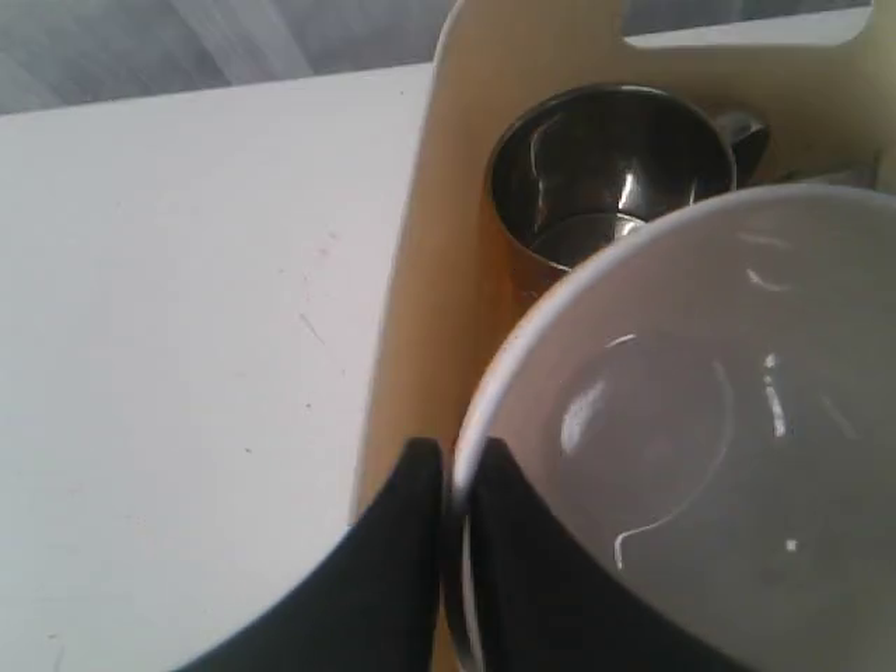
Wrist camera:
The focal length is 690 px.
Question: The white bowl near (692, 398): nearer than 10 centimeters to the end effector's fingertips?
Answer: Yes.

